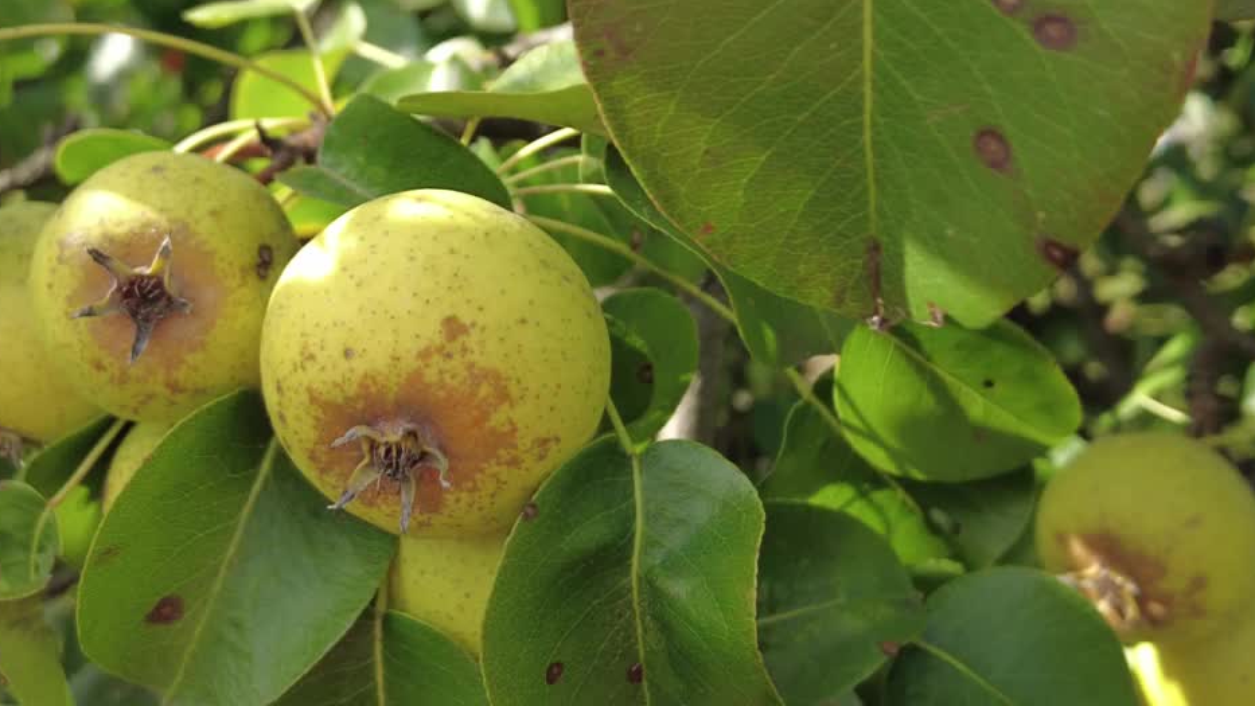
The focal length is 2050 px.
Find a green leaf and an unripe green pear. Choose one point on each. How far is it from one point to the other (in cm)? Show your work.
Green leaf: at (223, 566), depth ≈ 24.9 cm
Unripe green pear: at (435, 362), depth ≈ 22.8 cm
Difference across the image ≈ 3.7 cm
Depth difference = 24.9 − 22.8 = 2.1 cm
Straight-line distance = √(difference across the image² + depth difference²) = √(3.7² + 2.1²) = 4.3 cm
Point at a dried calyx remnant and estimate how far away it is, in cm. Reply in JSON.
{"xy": [139, 295], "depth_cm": 24.9}
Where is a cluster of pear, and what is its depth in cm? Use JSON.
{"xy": [314, 327], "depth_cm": 23.1}
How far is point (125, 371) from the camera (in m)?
0.252
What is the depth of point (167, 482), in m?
0.245
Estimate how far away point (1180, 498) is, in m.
0.331
